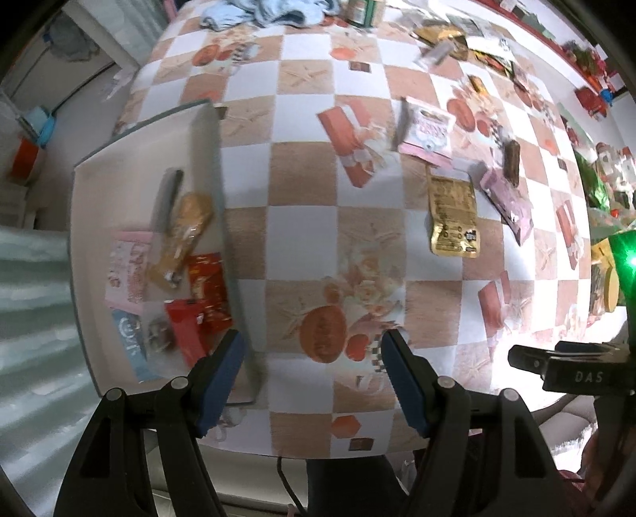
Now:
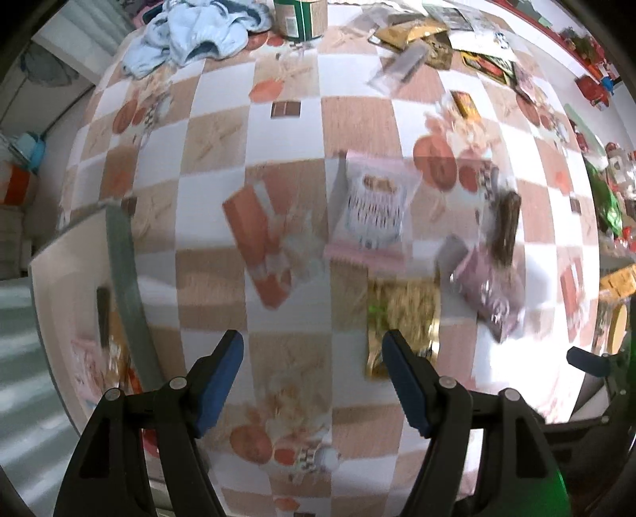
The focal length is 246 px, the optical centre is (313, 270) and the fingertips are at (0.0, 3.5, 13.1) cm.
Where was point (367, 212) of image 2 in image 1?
[426, 128]
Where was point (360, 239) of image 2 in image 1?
[423, 143]
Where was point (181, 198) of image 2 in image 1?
[278, 108]
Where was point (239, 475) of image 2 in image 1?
[298, 386]
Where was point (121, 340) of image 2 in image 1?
[194, 219]
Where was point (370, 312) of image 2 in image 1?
[430, 197]
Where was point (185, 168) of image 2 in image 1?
[281, 89]
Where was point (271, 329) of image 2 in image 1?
[357, 205]
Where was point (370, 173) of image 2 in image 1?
[424, 109]
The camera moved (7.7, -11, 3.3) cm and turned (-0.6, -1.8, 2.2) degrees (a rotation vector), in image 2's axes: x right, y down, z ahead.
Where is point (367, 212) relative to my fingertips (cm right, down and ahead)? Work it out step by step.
In image 1: (426, 128)
Lens distortion: too large to triangulate
Depth ≈ 16.2 cm
Right of the camera ≈ 3.7 cm
Down from the camera ≈ -4.0 cm
Offset = (right, down, depth) − fingertips = (3.7, -4.0, 16.2) − (0.0, 3.5, 13.1) = (3.7, -7.5, 3.1) cm
Is that point where the fingertips would close? no
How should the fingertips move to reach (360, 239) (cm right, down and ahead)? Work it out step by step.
In image 1: (423, 143)
Lens distortion: too large to triangulate
Depth ≈ 16.8 cm
Right of the camera = (x − centre x) × depth ÷ focal length = (360 − 313) × 16.8 ÷ 246 = 3.2 cm
Down from the camera = (y − centre y) × depth ÷ focal length = (239 − 270) × 16.8 ÷ 246 = -2.1 cm
Offset = (right, down, depth) − fingertips = (3.2, -2.1, 16.8) − (0.0, 3.5, 13.1) = (3.2, -5.6, 3.7) cm
Is that point where the fingertips would close? no
